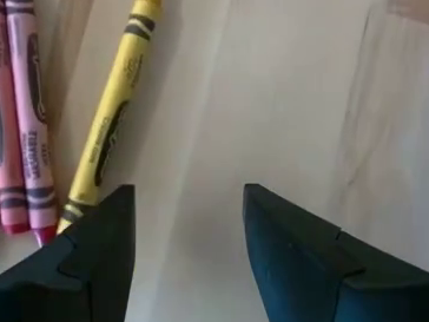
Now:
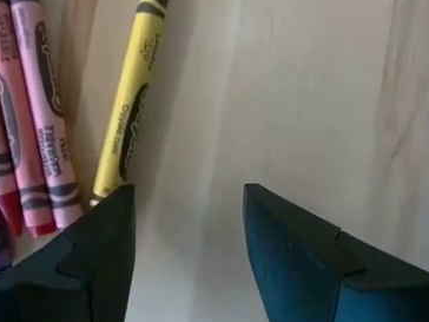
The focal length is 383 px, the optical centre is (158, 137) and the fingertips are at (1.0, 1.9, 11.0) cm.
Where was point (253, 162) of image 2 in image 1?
[222, 177]
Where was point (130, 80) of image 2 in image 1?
[112, 95]
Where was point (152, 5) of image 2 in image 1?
[139, 27]
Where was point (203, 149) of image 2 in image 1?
[176, 163]
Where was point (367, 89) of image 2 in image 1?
[330, 120]
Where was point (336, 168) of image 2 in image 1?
[298, 189]
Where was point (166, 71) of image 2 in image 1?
[147, 89]
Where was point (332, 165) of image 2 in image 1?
[295, 186]
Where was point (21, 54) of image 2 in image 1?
[12, 62]
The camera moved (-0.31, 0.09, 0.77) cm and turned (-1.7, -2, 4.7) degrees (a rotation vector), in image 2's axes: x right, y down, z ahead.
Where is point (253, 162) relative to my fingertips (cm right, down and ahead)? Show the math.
Same point in image 1: (222, 177)
Lens distortion: small
Corrected for the turn = (222, 177) rotated by (1.7, 2, -4.7) degrees = (238, 160)
Shift in x = 238 - 253 = -15 px
Pixels from centre = 238 - 158 = 80 px
Depth = (focal length * move right - pixels from centre * move ahead) / shift = (383 * (-0.31) - 80 * 0.77) / (-15) = (-118.73 - 61.6) / (-15) = -180.33 / (-15) = 12.0 cm
Right of the camera = (x - centre x) * depth / focal length = (253 - 158) * 12.0 / 383 = 3.0 cm
Down from the camera = (y - centre y) * depth / focal length = (162 - 137) * 12.0 / 383 = 0.8 cm
From the fingertips = (right, down, depth) - fingertips = (3.0, 0.8, 12.0) - (1.0, 1.9, 11.0) = (2.0, -1.1, 1.0) cm
Between the fingers? maybe
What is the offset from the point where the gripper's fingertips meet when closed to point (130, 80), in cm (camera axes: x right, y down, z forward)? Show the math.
Same point in image 1: (112, 95)
Lens distortion: small
Corrected for the turn = (112, 95) rotated by (1.7, 2, -4.7) degrees = (122, 87)
Shift in x = 122 - 130 = -8 px, too small to triangulate
Depth: about 10.9 cm
Right of the camera = (x - centre x) * depth / focal length = (130 - 158) * 10.9 / 383 = -0.8 cm
Down from the camera = (y - centre y) * depth / focal length = (80 - 137) * 10.9 / 383 = -1.6 cm
From the fingertips = (right, down, depth) - fingertips = (-0.8, -1.6, 10.9) - (1.0, 1.9, 11.0) = (-1.8, -3.5, -0.1) cm
Between the fingers? no
